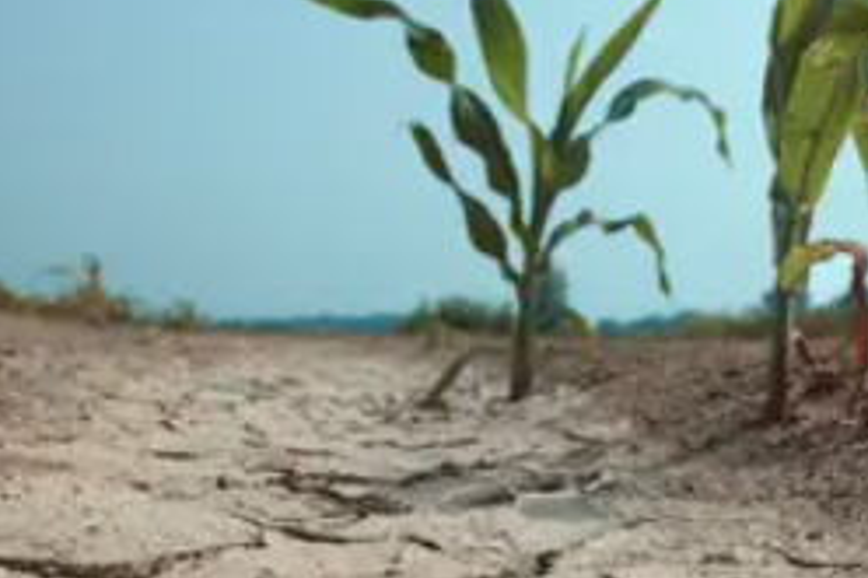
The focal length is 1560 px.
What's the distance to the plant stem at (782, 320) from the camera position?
0.917 m
